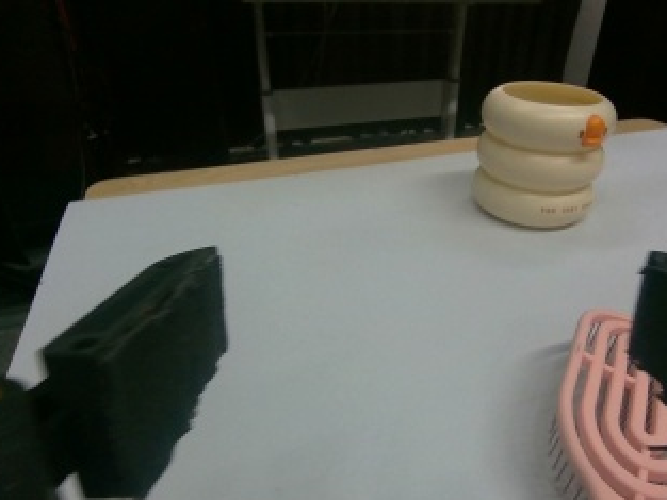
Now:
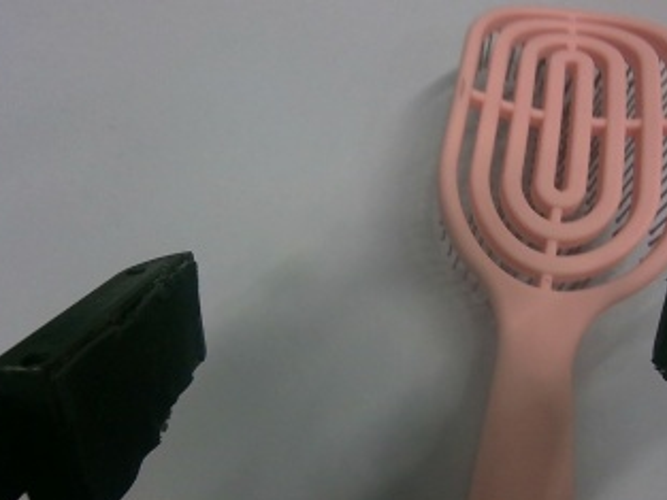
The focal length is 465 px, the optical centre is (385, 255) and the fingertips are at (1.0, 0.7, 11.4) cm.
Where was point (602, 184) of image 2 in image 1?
out of view
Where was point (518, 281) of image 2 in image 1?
[617, 494]
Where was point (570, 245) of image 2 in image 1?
[657, 478]
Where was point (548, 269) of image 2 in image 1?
[641, 490]
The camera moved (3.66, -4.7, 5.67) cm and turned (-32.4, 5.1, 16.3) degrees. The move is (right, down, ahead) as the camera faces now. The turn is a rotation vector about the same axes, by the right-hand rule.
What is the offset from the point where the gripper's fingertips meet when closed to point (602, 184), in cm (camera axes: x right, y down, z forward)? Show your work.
In image 1: out of view, so can't triangulate
Depth ≈ 13.3 cm
Right of the camera = (x − centre x) × depth ÷ focal length = (602 − 385) × 13.3 ÷ 465 = 6.2 cm
Down from the camera = (y − centre y) × depth ÷ focal length = (184 − 255) × 13.3 ÷ 465 = -2.0 cm
Offset = (right, down, depth) − fingertips = (6.2, -2.0, 13.3) − (1.0, 0.7, 11.4) = (5.2, -2.7, 1.9) cm
Would the fingertips close on that exact spot? no
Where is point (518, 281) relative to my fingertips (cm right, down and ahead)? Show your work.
In image 1: (617, 494)
Lens distortion: small
Corrected for the turn = (617, 494) rotated by (32.4, -5.1, -16.3) degrees = (568, 153)
Shift in y = 153 − 281 = -128 px
Pixels from centre = 153 − 255 = -102 px
Depth = (focal length × move down − pixels from centre × move ahead) ÷ shift = (465 × (-4.7) − (-102) × 5.67) ÷ (-128) = (-2185.5 − (-578.34)) ÷ (-128) = -1607.16 ÷ (-128) = 12.6 cm
Right of the camera = (x − centre x) × depth ÷ focal length = (518 − 385) × 12.6 ÷ 465 = 3.6 cm
Down from the camera = (y − centre y) × depth ÷ focal length = (281 − 255) × 12.6 ÷ 465 = 0.7 cm
Offset = (right, down, depth) − fingertips = (3.6, 0.7, 12.6) − (1.0, 0.7, 11.4) = (2.6, 0.0, 1.2) cm
Would the fingertips close on that exact spot? maybe
